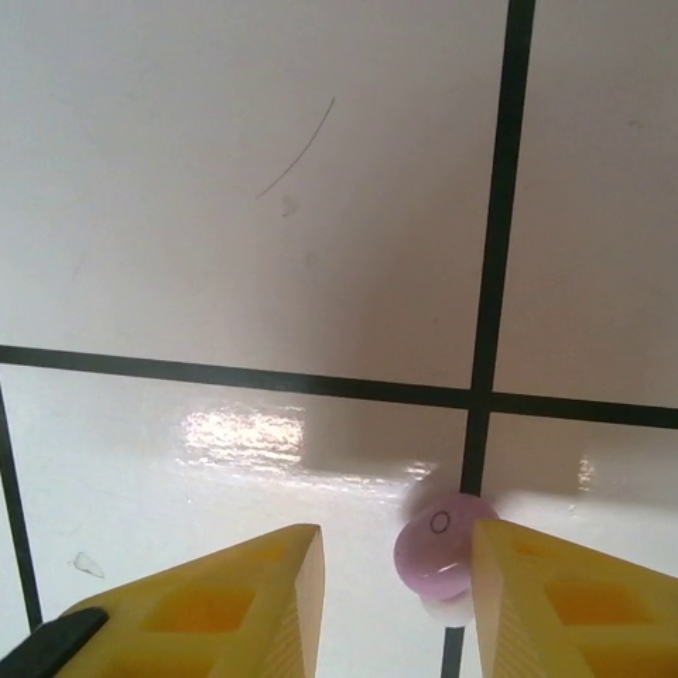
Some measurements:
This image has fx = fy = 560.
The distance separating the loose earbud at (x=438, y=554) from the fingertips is 0.9 cm.
